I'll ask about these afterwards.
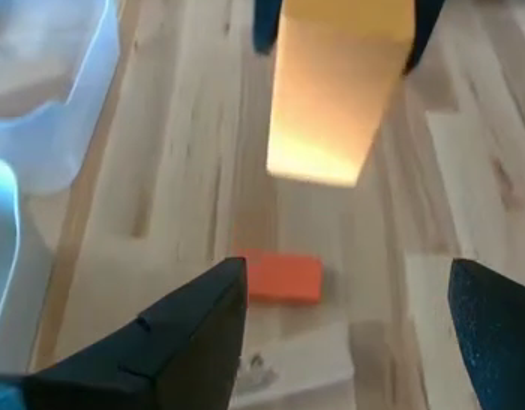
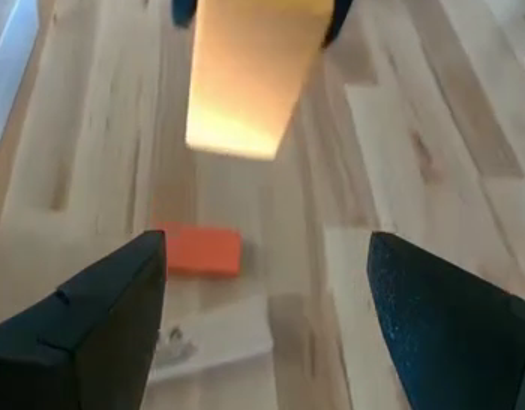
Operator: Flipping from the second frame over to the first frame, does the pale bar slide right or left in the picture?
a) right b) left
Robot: a) right
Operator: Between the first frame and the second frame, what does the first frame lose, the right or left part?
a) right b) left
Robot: a) right
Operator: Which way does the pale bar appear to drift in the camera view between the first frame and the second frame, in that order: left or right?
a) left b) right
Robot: a) left
